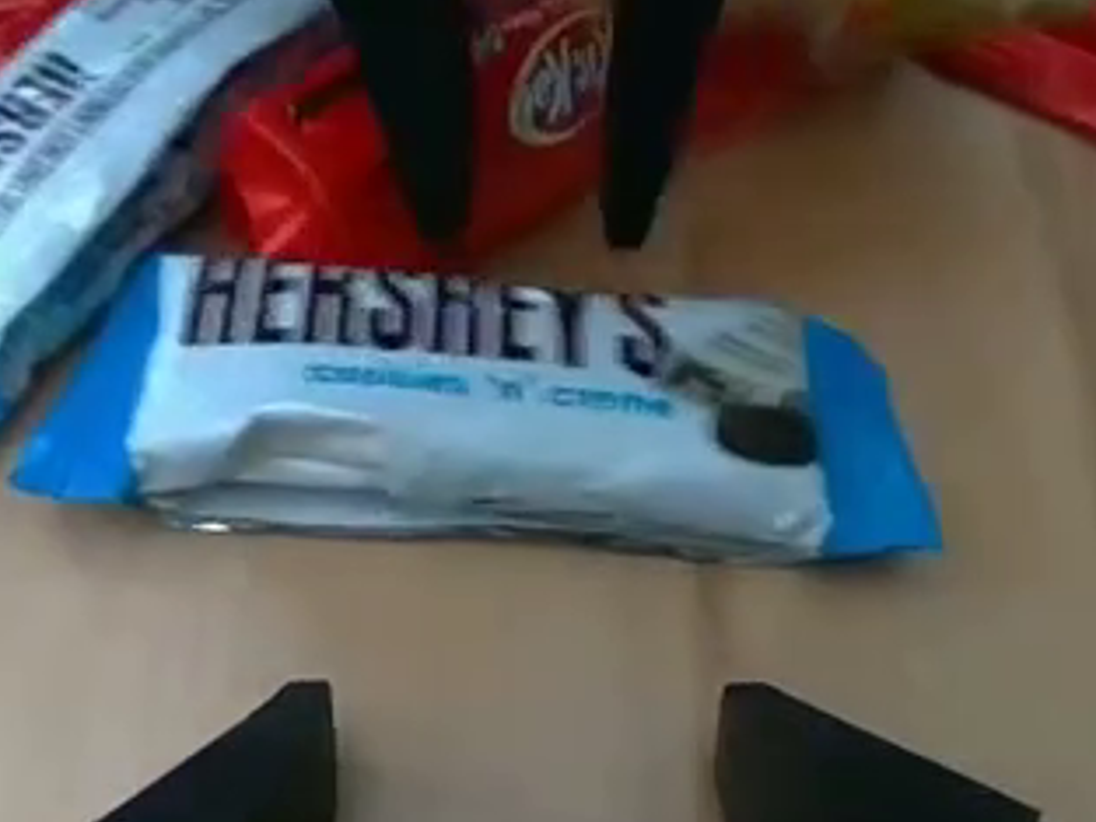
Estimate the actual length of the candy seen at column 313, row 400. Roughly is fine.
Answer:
It measures roughly 0.09 meters.
